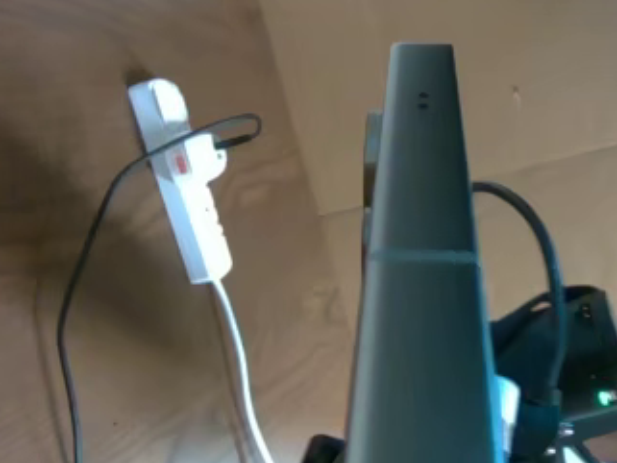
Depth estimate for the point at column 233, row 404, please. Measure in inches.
26.9in
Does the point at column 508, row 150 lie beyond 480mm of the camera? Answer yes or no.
yes
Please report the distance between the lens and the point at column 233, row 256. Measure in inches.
29.9in
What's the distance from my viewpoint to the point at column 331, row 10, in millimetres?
985mm
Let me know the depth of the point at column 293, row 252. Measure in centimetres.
93.0cm
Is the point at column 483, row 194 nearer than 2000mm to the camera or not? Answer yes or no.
yes
